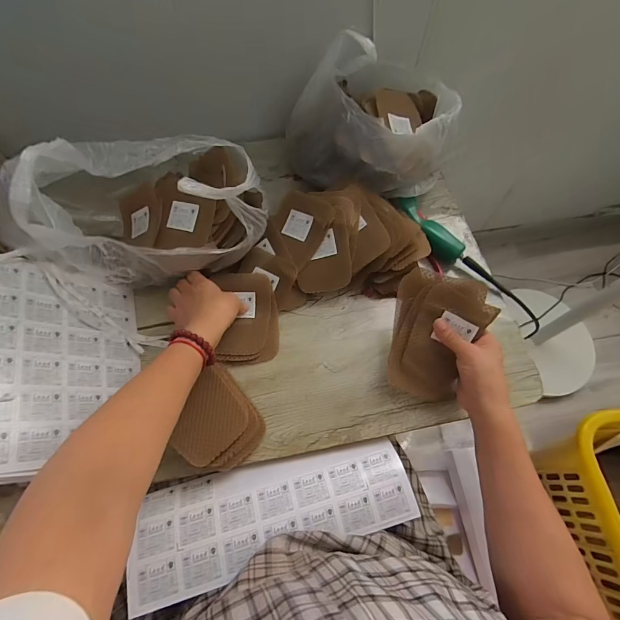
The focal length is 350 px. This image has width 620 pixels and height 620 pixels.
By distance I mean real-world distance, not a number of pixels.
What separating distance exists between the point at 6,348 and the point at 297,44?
78.5cm

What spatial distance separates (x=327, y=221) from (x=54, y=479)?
43.3cm

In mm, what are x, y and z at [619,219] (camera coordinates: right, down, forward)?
(1166, -340, 1310)

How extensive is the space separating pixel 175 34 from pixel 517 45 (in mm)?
1527

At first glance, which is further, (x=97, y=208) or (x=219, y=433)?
(x=97, y=208)

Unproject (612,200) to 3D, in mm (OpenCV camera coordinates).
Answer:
(1162, -420, 1337)

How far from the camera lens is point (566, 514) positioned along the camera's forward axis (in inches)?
27.05

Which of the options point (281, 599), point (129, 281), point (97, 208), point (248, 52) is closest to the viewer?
point (281, 599)

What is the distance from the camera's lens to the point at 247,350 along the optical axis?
507 millimetres

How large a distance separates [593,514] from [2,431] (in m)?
0.900

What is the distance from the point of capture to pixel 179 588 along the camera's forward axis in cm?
36.8

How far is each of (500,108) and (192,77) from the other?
154.7 centimetres

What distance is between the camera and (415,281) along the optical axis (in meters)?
0.458

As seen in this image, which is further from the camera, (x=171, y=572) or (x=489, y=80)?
(x=489, y=80)

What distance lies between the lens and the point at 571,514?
0.676 metres

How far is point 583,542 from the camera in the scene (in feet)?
2.138

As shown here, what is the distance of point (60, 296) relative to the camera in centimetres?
45.7

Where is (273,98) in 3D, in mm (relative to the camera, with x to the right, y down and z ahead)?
(-80, -471, 773)

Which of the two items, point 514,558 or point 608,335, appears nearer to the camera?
point 514,558

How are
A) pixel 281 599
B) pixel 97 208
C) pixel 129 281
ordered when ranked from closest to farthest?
pixel 281 599 → pixel 129 281 → pixel 97 208

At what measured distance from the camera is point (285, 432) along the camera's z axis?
18.38 inches

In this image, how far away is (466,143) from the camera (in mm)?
1852

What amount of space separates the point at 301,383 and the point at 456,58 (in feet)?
6.297
